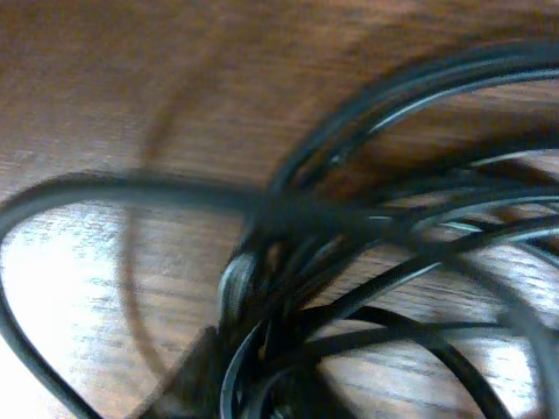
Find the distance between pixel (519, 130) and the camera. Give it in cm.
Approx. 7.4 centimeters.
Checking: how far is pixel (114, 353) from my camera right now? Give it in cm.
Approx. 11.2 centimeters.
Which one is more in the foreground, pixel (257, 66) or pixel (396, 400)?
Pixel (257, 66).
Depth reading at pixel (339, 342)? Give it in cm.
Approx. 9.4 centimeters.
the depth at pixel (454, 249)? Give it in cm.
Approx. 8.2 centimeters.
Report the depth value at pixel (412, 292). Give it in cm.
Approx. 8.9 centimeters.
